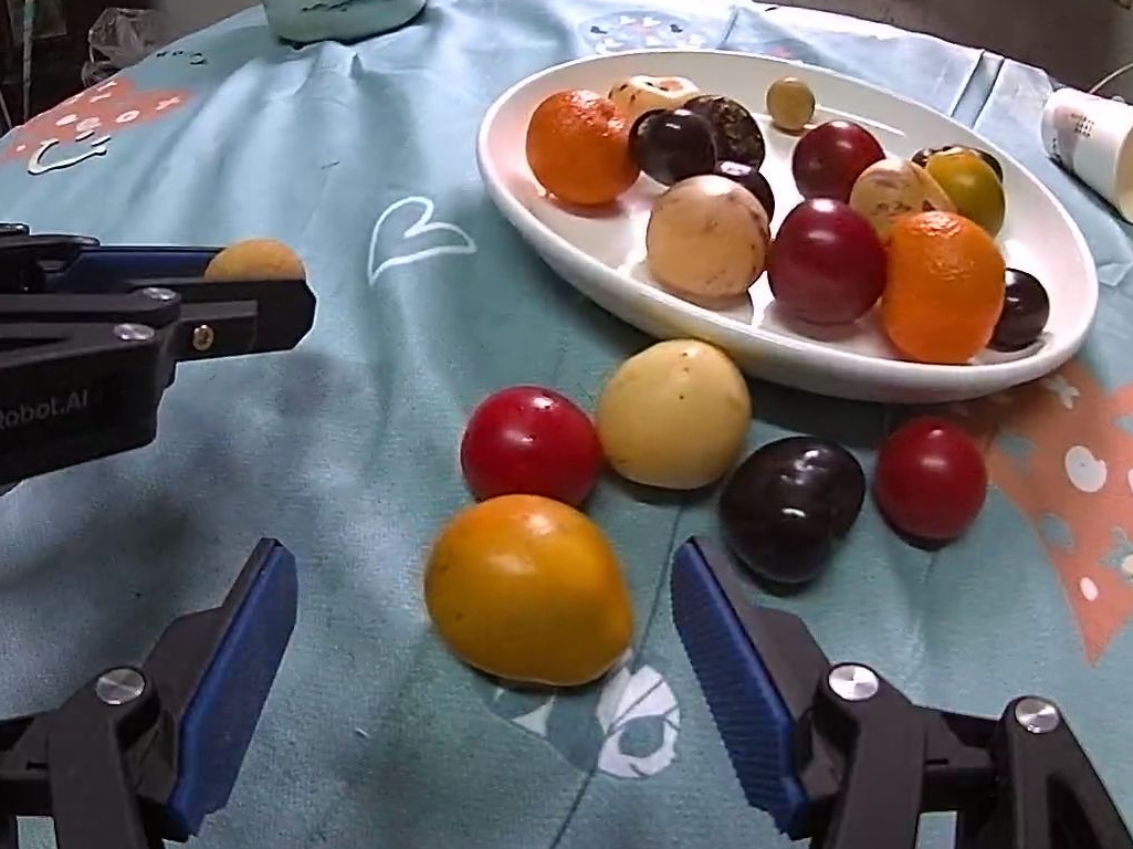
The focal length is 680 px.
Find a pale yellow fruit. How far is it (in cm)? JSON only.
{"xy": [673, 411], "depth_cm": 14.7}
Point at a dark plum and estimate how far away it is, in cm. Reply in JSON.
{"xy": [790, 492], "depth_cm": 13.7}
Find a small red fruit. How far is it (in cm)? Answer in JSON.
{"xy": [931, 478], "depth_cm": 13.8}
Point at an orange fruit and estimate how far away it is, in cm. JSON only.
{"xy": [527, 588], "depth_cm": 11.8}
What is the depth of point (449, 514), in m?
0.16
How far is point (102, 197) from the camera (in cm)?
30.9
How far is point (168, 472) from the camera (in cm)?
18.0
